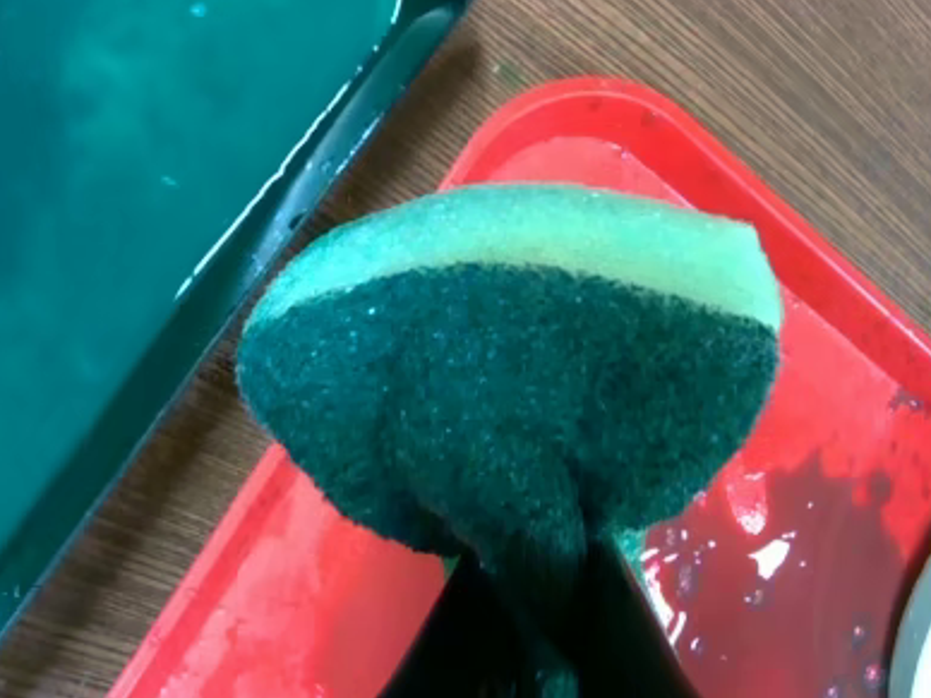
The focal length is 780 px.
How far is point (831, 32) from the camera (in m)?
0.268
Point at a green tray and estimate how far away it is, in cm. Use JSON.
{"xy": [185, 20], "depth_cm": 18.3}
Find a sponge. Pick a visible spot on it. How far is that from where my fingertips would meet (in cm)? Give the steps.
Where the fingertips would meet: pixel (539, 572), depth ≈ 9.5 cm
Sponge: pixel (509, 353), depth ≈ 7.3 cm
Forward = object depth − fingertip depth = 7.3 − 9.5 = -2.2 cm
Right of the fingertips ≈ -0.3 cm
Down from the fingertips ≈ -2.8 cm
Straight-line distance = √(forward² + right² + down²) = √((-2.2)² + (-0.3)² + (-2.8)²) = 3.6 cm
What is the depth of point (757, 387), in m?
0.075
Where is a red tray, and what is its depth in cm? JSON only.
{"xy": [781, 567], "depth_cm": 27.5}
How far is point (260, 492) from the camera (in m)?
0.188
